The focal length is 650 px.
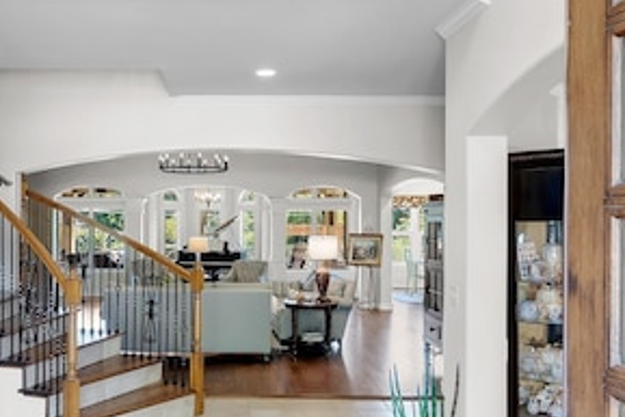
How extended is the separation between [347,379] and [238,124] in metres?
3.02

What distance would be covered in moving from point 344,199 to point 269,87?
307 inches

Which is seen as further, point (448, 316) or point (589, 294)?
point (448, 316)

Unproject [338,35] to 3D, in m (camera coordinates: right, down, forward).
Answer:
(0.14, -1.08, 4.10)

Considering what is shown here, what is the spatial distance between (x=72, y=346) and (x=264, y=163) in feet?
27.7

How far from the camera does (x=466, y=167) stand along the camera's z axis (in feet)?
12.3

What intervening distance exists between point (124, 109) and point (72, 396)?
259cm

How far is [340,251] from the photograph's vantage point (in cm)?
1308

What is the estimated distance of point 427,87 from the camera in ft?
18.9

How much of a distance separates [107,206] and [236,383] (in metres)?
7.14

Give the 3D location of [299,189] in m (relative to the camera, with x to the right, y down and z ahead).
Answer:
(-0.31, -0.38, 12.75)

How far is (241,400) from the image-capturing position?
19.5 feet

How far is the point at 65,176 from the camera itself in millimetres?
11771

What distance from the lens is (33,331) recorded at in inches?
198

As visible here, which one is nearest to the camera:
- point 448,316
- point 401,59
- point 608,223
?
point 608,223

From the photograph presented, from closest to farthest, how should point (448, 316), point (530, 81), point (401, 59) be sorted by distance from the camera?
point (530, 81)
point (448, 316)
point (401, 59)

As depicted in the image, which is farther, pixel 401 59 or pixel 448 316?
pixel 401 59

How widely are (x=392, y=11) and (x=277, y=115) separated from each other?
7.50 ft

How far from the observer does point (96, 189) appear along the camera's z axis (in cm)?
1238

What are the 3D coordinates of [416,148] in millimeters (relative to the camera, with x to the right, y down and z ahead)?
(900, -547, 6066)

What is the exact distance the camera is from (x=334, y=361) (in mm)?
7916

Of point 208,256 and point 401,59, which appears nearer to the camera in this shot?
point 401,59

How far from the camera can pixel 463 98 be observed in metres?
3.80
